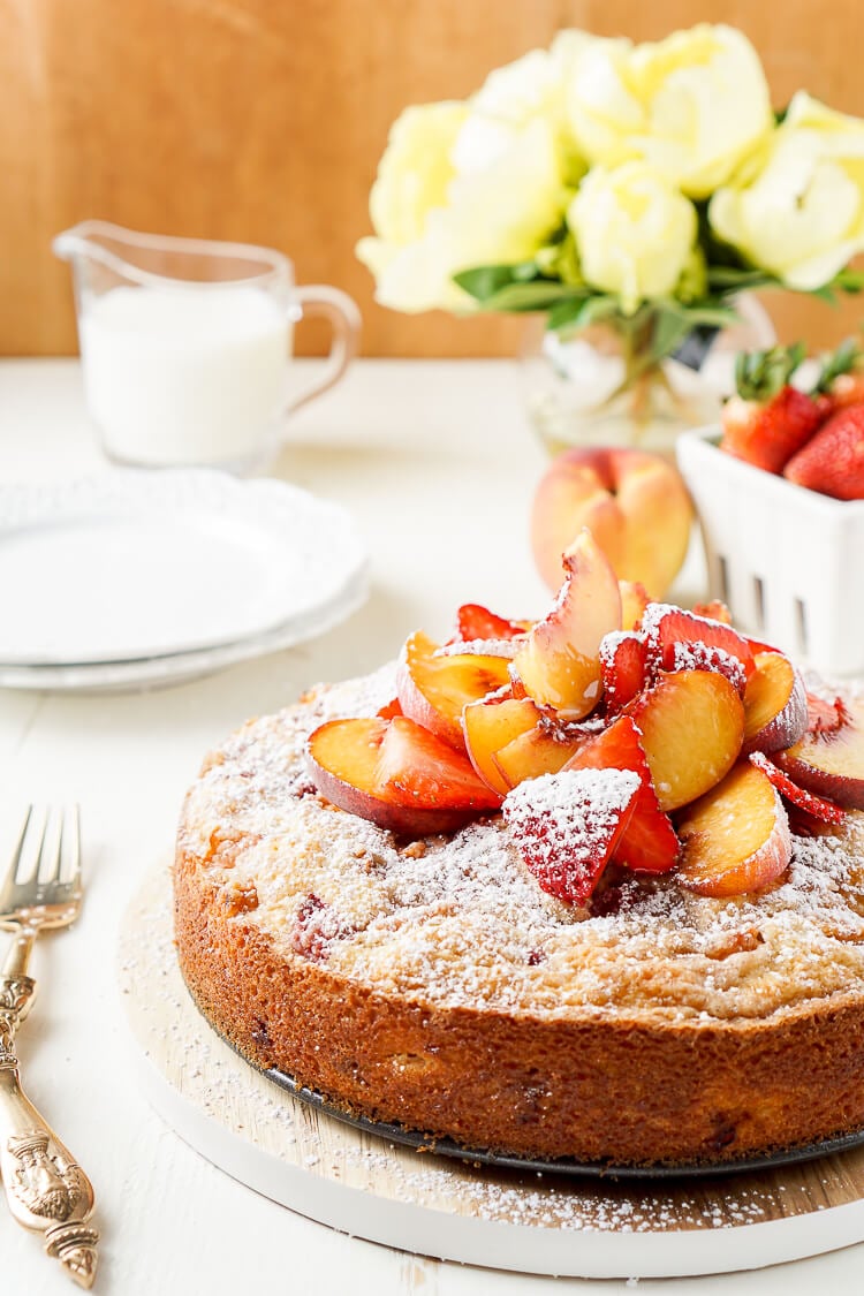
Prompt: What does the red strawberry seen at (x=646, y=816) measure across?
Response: Best guess: 24 millimeters.

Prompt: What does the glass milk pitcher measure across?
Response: Best guess: 145 millimeters.

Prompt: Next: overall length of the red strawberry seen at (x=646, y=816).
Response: About 41 millimeters, I think.

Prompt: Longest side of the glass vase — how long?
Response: Looks like 115 millimeters.

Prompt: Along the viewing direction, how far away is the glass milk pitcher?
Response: Estimated at 1039 millimeters.

